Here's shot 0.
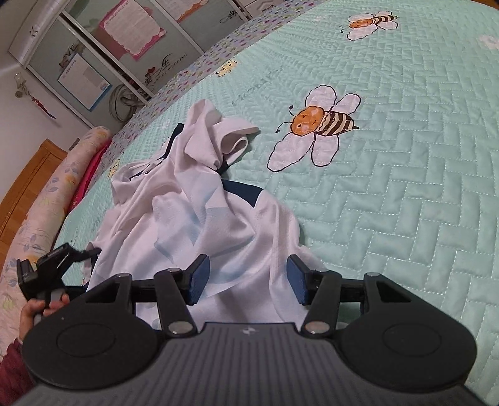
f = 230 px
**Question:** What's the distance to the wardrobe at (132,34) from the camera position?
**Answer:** The distance from the camera to the wardrobe at (132,34) is 160 centimetres.

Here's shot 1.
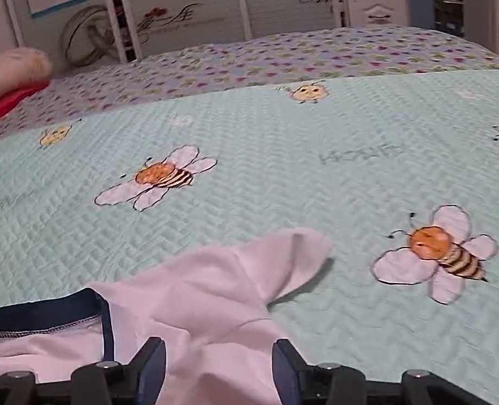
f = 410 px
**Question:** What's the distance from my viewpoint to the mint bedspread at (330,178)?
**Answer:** The distance between the lens and the mint bedspread at (330,178) is 50 centimetres.

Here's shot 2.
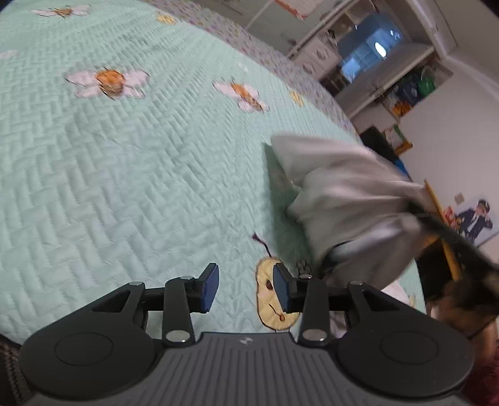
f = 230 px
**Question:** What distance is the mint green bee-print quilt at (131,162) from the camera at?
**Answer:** Seen from the camera, the mint green bee-print quilt at (131,162) lies at a depth of 24 centimetres.

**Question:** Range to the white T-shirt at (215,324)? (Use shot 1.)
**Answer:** The camera is separated from the white T-shirt at (215,324) by 25 centimetres.

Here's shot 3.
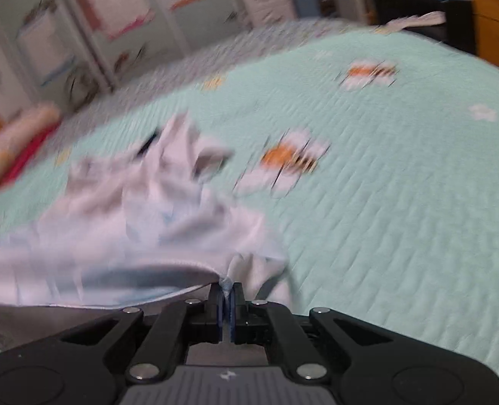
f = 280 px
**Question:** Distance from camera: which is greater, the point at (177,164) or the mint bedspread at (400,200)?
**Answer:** Of the point at (177,164) and the mint bedspread at (400,200), the more distant from the viewpoint is the point at (177,164).

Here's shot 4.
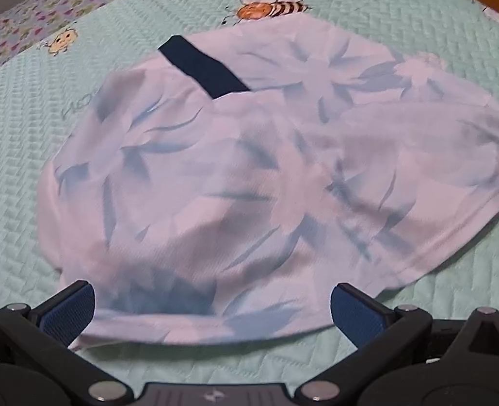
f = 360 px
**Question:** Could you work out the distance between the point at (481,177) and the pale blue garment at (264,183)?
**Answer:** The distance from the point at (481,177) to the pale blue garment at (264,183) is 20 centimetres.

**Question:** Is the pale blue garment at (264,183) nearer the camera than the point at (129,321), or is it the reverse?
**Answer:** Comparing how far the pale blue garment at (264,183) and the point at (129,321) are from the camera, the nearer is the point at (129,321).

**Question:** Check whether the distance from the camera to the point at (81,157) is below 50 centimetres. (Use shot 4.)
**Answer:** yes

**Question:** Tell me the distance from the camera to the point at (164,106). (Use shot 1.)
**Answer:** The distance between the lens and the point at (164,106) is 88 centimetres.

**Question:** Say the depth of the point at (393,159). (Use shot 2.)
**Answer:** The estimated depth of the point at (393,159) from the camera is 192 centimetres.

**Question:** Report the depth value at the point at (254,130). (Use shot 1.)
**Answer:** The image puts the point at (254,130) at a depth of 67 centimetres.

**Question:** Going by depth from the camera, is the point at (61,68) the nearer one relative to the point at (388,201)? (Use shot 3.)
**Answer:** no

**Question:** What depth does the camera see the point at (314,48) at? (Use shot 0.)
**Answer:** The depth of the point at (314,48) is 38 centimetres.

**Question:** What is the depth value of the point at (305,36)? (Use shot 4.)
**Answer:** The point at (305,36) is at a depth of 43 centimetres.

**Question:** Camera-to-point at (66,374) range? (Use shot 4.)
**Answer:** The distance from the camera to the point at (66,374) is 6 centimetres.

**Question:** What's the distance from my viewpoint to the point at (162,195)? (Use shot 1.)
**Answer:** The z-distance from the camera to the point at (162,195) is 52 centimetres.

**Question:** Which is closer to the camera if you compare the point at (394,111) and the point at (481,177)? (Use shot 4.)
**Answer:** Between the point at (394,111) and the point at (481,177), the lens is nearest to the point at (481,177).

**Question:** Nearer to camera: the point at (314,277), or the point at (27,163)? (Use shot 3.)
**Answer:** Between the point at (27,163) and the point at (314,277), the nearer to the camera turns out to be the point at (314,277).

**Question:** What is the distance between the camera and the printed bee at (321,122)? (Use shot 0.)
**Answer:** Looking through the camera, the printed bee at (321,122) is about 24 centimetres away.

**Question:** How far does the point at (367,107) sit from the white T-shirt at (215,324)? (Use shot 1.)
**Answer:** The vector from the white T-shirt at (215,324) to the point at (367,107) has a length of 56 centimetres.

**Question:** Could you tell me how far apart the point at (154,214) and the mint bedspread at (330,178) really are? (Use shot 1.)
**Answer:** A string stretched from the point at (154,214) to the mint bedspread at (330,178) would measure 22 centimetres.

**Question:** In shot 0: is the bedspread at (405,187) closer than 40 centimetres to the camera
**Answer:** yes

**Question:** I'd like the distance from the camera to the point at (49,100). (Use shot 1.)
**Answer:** The image puts the point at (49,100) at a depth of 131 centimetres.

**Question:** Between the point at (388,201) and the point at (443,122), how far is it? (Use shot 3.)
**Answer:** A straight line from the point at (443,122) to the point at (388,201) would be 19 centimetres long.

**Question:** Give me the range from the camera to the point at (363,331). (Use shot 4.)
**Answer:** The image puts the point at (363,331) at a depth of 11 centimetres.

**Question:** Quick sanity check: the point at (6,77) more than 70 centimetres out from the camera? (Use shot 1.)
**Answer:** yes

